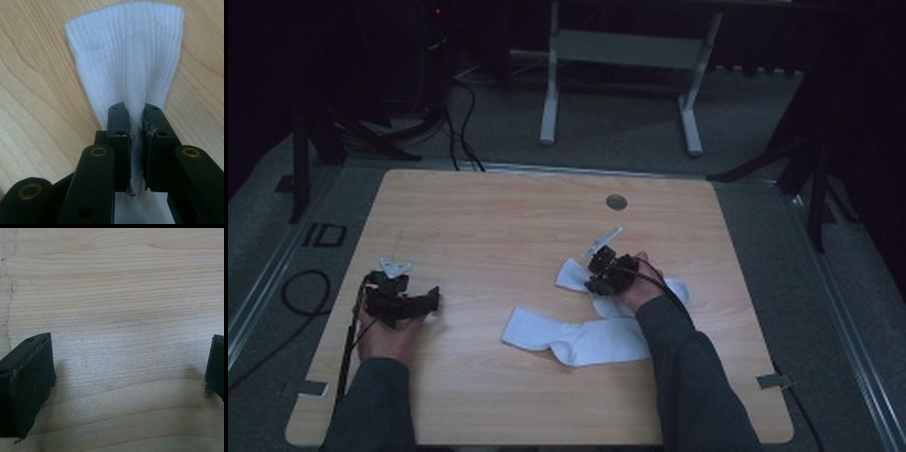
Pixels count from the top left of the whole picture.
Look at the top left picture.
Prompt: How far is the white sock at (131, 56) from me, looking through this camera? Write numbers in words.
Response: One hundred two millimetres

Prompt: what depth is pixel (185, 70) at
Write numbers in words.
Response: One hundred twenty-two millimetres

Prompt: Distance of pixel (146, 9) from the lens? Write numbers in words.
Response: One hundred eight millimetres

Prompt: Is pixel (100, 10) less than 50 millimetres from the camera? Write 1 for yes and 0 for no.
Response: 0

Prompt: Check whether the distance from the camera to pixel (5, 142) exceeds 200 millimetres. Write 1 for yes and 0 for no.
Response: 0

Prompt: Depth of pixel (118, 41) from the viewer? Write numbers in words.
Response: One hundred five millimetres

Prompt: From this vantage point, how far off is pixel (175, 83)? Write numbers in words.
Response: One hundred fourteen millimetres

